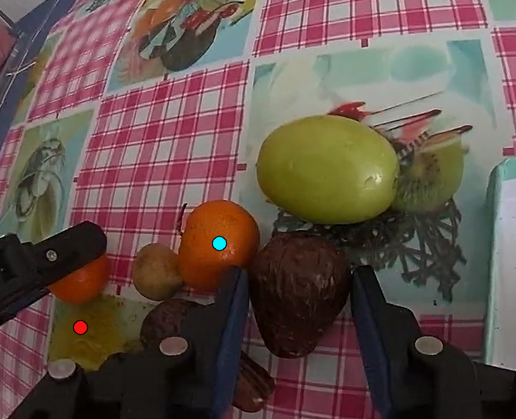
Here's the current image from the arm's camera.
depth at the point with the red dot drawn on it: 19 centimetres
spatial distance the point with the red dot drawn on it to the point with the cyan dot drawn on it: 12 centimetres
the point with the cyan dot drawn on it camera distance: 13 centimetres
